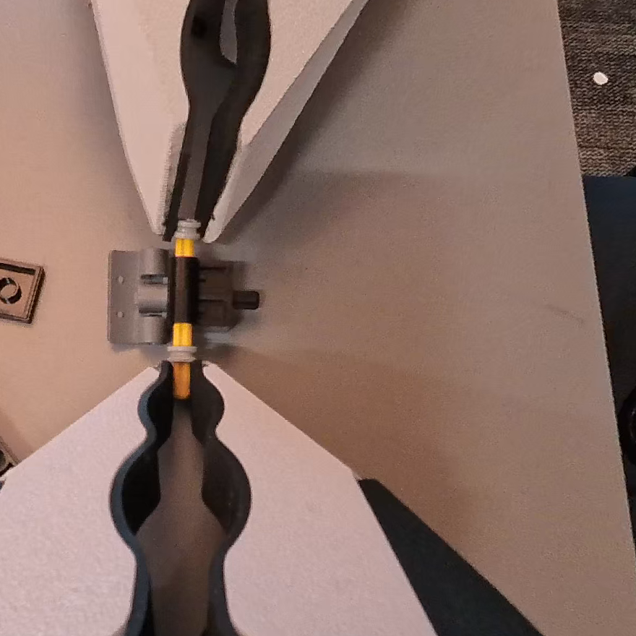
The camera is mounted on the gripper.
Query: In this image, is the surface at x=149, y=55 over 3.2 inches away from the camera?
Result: yes
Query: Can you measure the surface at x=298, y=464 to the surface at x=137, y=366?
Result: 6.8 centimeters
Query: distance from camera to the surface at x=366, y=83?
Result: 20.2 centimeters
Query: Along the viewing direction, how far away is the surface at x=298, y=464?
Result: 9.8 centimeters
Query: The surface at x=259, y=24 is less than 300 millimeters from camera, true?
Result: yes
